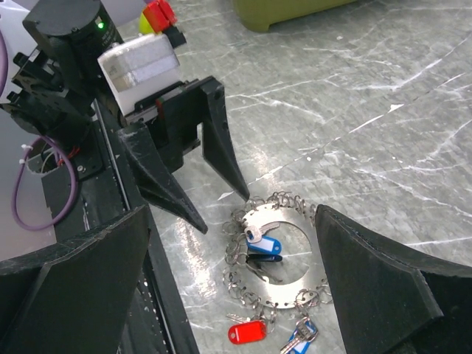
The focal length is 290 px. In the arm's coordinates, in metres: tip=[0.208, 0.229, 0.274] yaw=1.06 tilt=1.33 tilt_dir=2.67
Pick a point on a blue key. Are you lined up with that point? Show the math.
Blue key: at (269, 246)
Spot straight below the gripper: (274, 276)
Offset right in the picture ~ -0.004 m
Offset up in the picture ~ 0.038 m
Picture right, in the arm's axes = (cos(yaw), sin(yaw)) = (cos(1.06), sin(1.06)) = (0.489, 0.872)
Picture up, in the arm's axes = (-sin(yaw), cos(yaw)) = (-0.872, 0.489)
Move = offset right * picture right + offset up * picture up = -0.004 * (0.489, 0.872) + 0.038 * (-0.872, 0.489) = (-0.035, 0.015) m
Target = tip + move = (0.208, 0.229) + (-0.035, 0.015) = (0.173, 0.244) m
Distance to move = sqrt((-0.035)**2 + 0.015**2) = 0.038 m
Lined up (within 0.02 m)? 0.038 >= 0.02, so no
